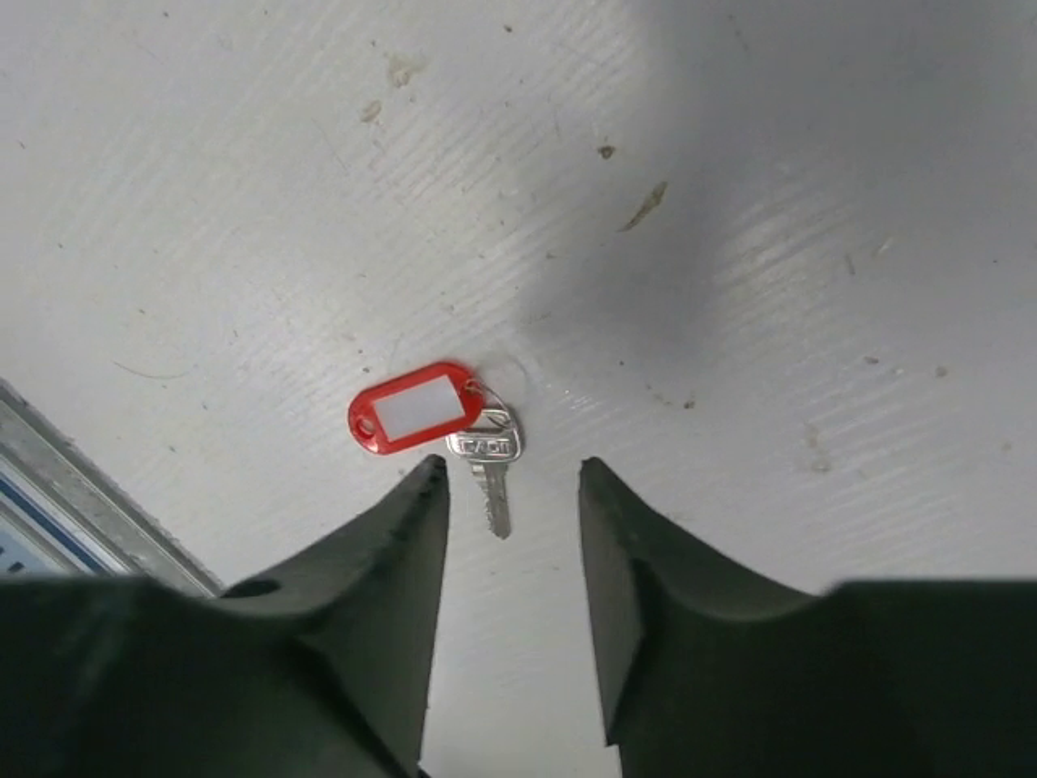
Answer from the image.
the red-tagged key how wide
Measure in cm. 2.2
